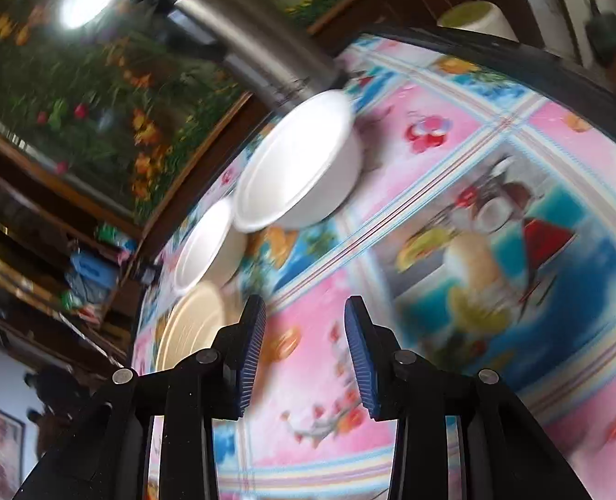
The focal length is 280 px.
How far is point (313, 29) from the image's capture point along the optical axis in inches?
33.97

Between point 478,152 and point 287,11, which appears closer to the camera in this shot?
point 478,152

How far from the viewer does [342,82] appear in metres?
0.340

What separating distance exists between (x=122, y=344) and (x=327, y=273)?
246.9 centimetres

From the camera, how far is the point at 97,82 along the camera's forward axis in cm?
82.6

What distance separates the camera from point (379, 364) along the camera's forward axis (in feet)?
0.263

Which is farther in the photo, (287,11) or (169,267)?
(287,11)

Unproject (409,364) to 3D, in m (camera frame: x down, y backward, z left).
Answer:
(0.035, -0.077, -0.030)

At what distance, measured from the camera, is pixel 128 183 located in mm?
1243

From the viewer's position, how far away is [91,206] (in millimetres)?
1197

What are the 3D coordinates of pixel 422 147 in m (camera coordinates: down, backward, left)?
(-0.078, -0.196, -0.089)

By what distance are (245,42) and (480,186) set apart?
1.029 ft

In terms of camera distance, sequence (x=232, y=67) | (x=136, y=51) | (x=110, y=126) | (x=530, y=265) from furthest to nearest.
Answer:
(x=110, y=126), (x=136, y=51), (x=232, y=67), (x=530, y=265)

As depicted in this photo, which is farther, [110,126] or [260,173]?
[110,126]

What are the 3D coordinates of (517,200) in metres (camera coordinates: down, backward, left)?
(-0.026, -0.124, -0.116)

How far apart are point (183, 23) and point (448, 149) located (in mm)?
339

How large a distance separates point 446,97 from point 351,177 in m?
0.113

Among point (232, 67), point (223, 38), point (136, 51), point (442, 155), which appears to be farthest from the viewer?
point (136, 51)

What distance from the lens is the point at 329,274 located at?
211mm

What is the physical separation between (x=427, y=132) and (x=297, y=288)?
6.51 inches

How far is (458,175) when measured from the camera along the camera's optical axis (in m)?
0.163

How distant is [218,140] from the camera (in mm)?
1119

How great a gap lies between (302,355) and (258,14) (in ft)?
1.240
